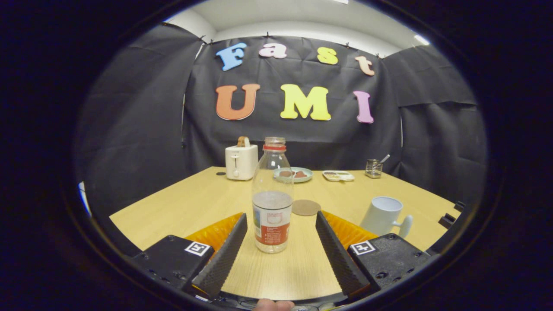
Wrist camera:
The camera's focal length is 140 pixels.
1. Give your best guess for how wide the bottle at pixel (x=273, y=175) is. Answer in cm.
I'd put it at 5.7 centimetres.
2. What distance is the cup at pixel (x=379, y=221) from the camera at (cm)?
Roughly 20.0 centimetres from the viewpoint.
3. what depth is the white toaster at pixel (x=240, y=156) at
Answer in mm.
The depth is 591 millimetres.
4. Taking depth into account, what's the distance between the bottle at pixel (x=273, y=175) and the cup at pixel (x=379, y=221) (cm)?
Straight line: 22.9 centimetres.
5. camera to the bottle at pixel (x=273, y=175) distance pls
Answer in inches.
It's about 7.4 inches away.
